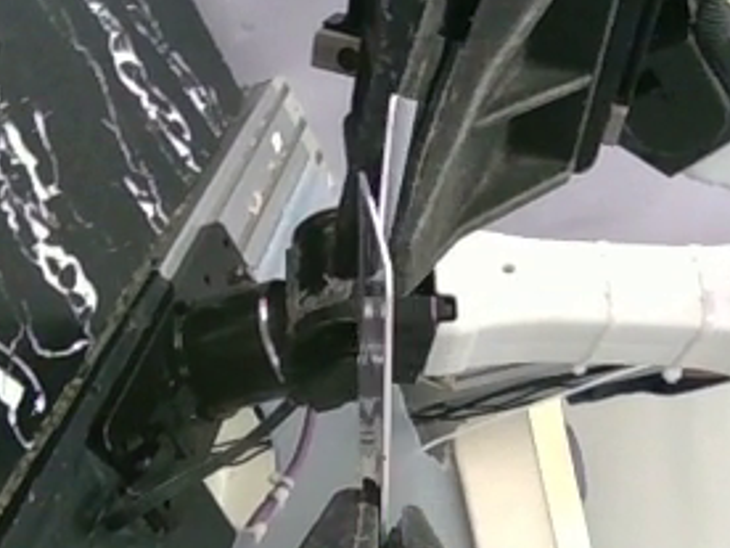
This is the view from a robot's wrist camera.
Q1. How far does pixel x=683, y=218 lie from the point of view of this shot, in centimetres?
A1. Pixel x=683, y=218 sits about 79.9 cm away.

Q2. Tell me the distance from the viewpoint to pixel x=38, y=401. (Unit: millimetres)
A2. It's about 452 mm away.

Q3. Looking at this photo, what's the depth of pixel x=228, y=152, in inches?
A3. Approximately 27.1 in.

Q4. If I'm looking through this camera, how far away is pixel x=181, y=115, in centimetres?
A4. Around 64.6 cm.

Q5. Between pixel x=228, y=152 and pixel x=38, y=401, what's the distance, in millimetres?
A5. Close to 277 mm.

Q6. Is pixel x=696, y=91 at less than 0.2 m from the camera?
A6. Nope.

